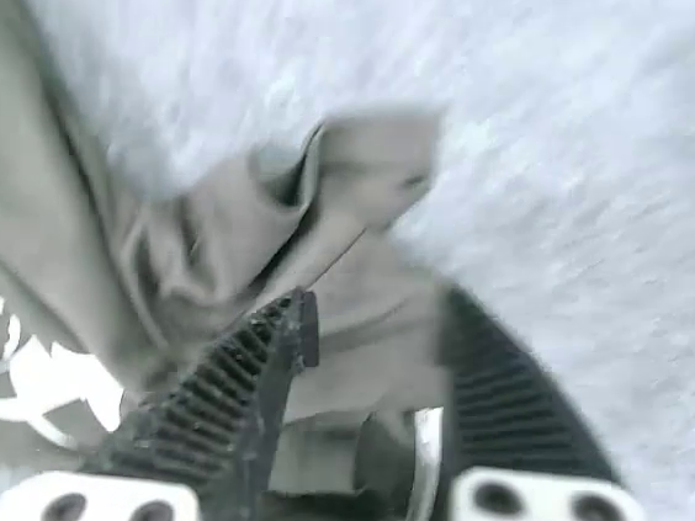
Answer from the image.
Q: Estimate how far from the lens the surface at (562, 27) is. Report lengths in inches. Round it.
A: About 7 in.
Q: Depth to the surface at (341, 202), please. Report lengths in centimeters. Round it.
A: That's 16 cm.
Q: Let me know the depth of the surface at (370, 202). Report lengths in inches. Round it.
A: Roughly 6 in.
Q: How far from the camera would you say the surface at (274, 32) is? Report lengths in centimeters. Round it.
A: It's about 18 cm away.
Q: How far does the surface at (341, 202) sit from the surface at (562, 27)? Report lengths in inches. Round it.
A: Around 4 in, point to point.
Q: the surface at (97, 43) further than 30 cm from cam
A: No
